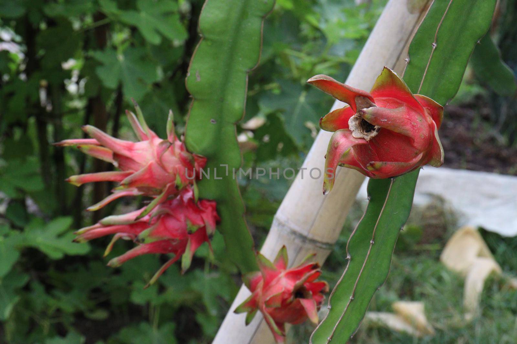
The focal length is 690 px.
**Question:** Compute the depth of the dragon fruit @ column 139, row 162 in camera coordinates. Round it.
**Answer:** 64 cm

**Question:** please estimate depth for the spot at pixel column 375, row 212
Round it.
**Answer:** 60 cm

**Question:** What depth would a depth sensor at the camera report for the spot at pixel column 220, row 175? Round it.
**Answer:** 66 cm

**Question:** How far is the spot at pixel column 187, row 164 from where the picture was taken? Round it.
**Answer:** 65 cm

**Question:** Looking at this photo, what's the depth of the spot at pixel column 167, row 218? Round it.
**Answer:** 65 cm

